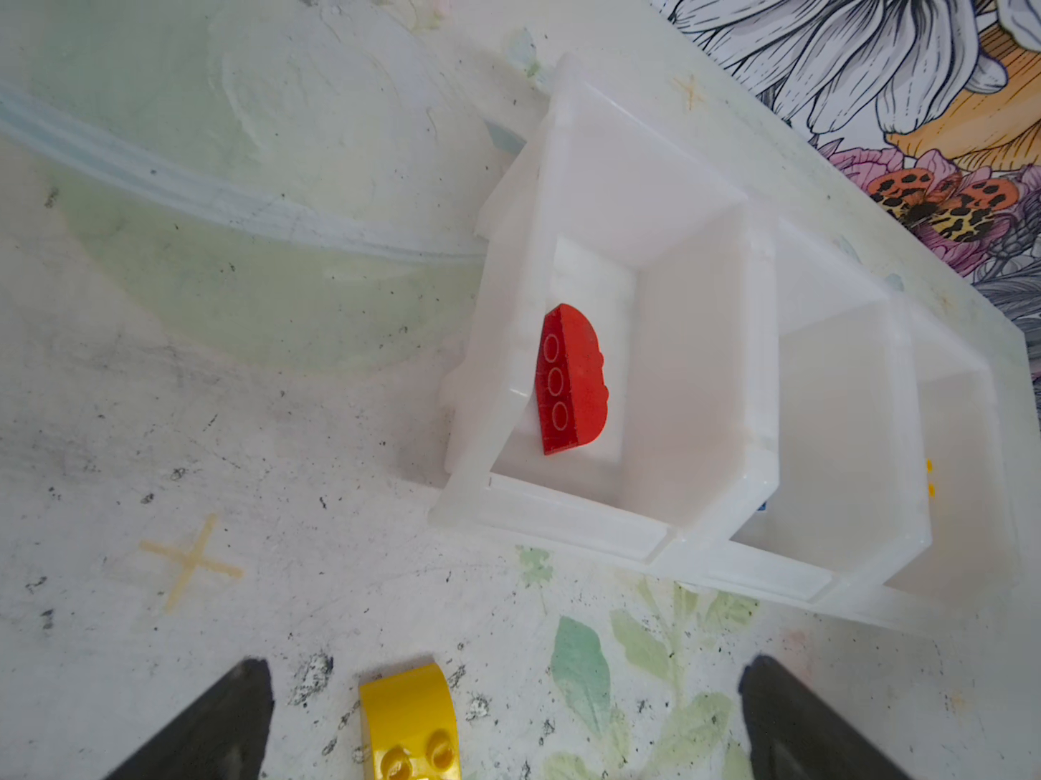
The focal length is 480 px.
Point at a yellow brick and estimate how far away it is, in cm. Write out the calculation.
Position in the image: (416, 767)
Edges: (366, 766), (459, 759)
Size in the image = sqrt((459 - 366)^2 + (766 - 759)^2) = 93 px
True size ≈ 3.3 cm
Depth = focal length * true size / size in the image = 480 * 3.3 / 93 = 17.0 cm
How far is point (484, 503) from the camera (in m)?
0.183
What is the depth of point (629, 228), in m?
0.268
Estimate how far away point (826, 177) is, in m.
0.450
